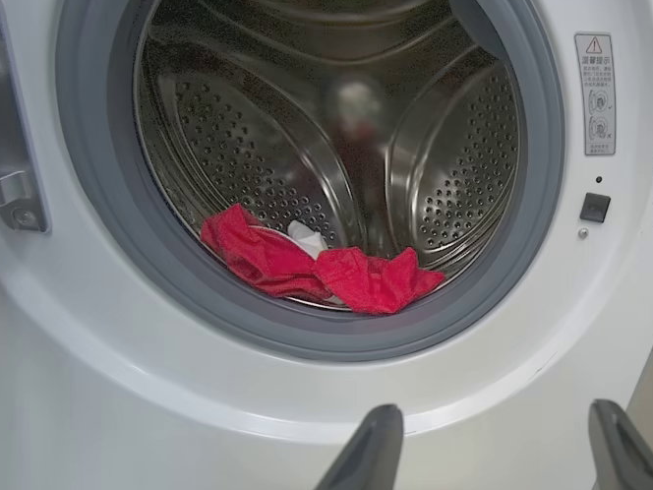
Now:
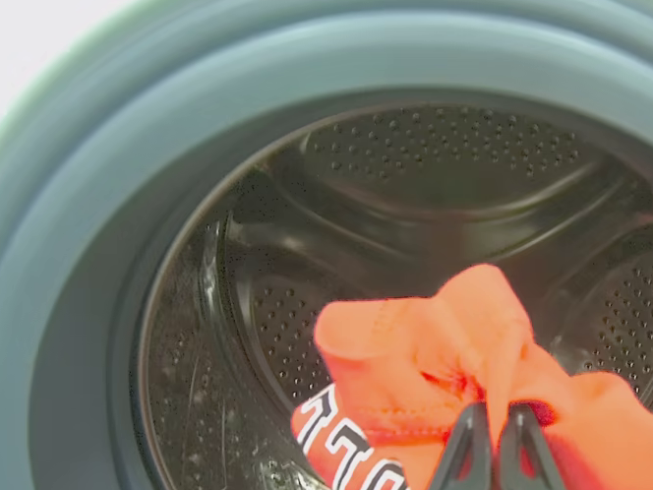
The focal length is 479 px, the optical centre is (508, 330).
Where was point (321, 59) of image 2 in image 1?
out of view
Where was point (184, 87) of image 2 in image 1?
out of view
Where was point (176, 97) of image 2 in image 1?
out of view
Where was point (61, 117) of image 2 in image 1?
out of view
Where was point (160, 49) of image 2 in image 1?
out of view
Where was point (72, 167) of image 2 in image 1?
out of view
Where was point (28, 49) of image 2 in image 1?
out of view
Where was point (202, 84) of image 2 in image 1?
out of view
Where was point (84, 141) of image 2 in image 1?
out of view
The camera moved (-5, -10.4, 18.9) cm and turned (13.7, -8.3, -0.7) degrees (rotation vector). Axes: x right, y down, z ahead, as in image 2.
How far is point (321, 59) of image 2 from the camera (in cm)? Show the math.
In image 1: out of view, so can't triangulate
Depth: about 11.2 cm
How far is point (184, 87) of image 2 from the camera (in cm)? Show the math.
In image 1: out of view, so can't triangulate
Depth: about 11.2 cm
